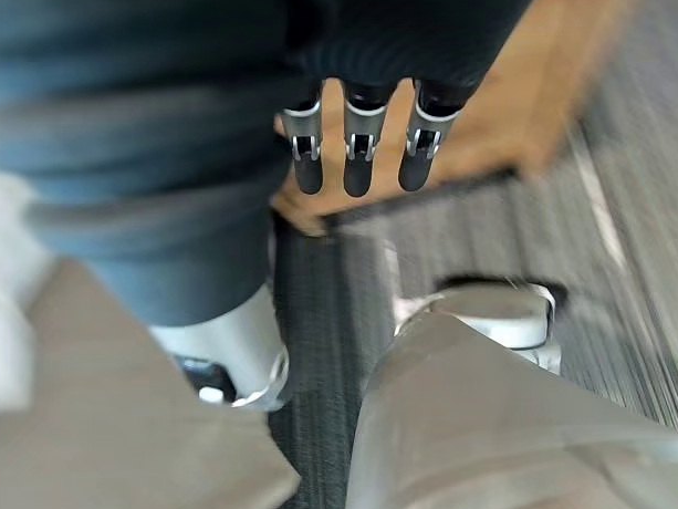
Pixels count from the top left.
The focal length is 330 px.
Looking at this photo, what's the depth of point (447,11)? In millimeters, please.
It's roughly 57 millimeters from the lens.
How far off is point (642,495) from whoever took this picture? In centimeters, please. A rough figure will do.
Somewhere near 11 centimeters.
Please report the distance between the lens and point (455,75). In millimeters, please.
That's 70 millimeters.
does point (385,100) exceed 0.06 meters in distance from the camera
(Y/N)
Y.
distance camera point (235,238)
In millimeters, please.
The depth is 88 millimeters.
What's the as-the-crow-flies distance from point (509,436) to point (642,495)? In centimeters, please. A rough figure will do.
That's roughly 4 centimeters.
